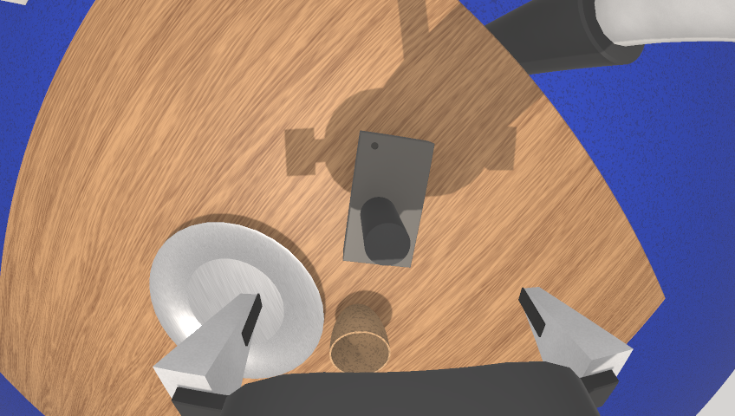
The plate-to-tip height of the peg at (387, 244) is 5.7 centimeters.
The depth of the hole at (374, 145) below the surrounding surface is 0.5 centimeters.
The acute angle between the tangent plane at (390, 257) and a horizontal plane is 0°.
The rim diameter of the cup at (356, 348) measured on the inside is 4.4 centimeters.
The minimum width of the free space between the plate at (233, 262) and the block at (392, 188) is 3.0 centimeters.
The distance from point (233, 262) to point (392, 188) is 14.5 centimeters.
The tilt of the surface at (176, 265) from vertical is 77°.
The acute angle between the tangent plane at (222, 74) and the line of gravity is 90°.
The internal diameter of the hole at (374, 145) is 0.5 centimeters.
